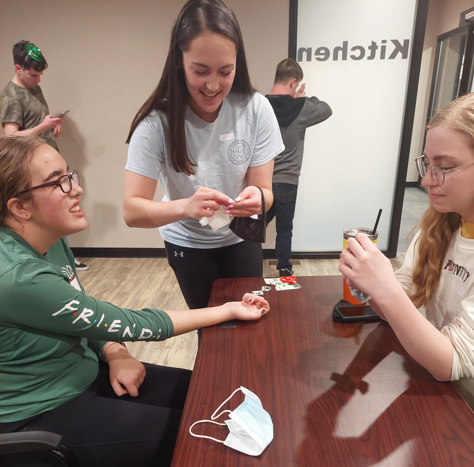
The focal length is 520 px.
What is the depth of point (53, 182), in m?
1.176
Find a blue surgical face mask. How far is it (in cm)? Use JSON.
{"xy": [245, 425], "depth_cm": 92.0}
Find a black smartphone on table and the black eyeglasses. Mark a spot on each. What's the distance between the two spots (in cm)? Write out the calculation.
Black smartphone on table: at (354, 313), depth ≈ 124.4 cm
Black eyeglasses: at (59, 182), depth ≈ 118.7 cm
Gap across the image ≈ 75.4 cm
Depth gap = 124.4 − 118.7 = 5.7 cm
Total distance = √(gap across the image² + depth gap²) = √(75.4² + 5.7²) = 75.6 cm
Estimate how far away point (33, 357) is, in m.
1.125
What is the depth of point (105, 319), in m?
1.160
